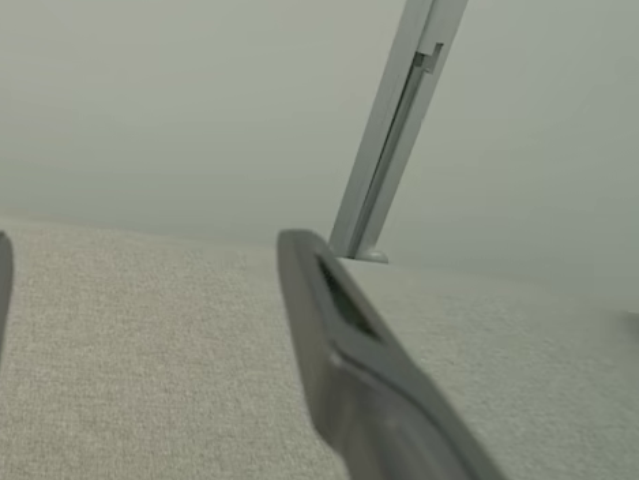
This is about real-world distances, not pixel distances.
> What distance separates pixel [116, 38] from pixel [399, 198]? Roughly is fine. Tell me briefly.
It comes to 0.39 m.
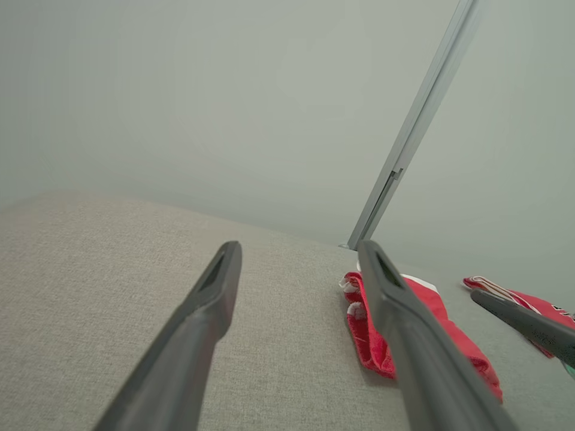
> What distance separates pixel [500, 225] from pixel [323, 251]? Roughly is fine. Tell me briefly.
It comes to 0.70 m.
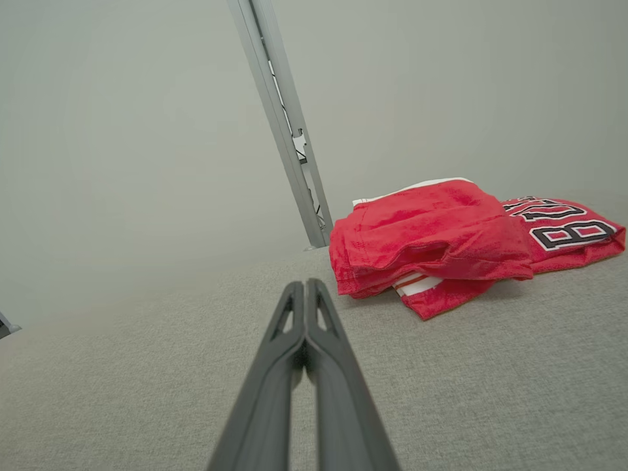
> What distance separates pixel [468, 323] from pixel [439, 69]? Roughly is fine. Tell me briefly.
It comes to 0.54 m.
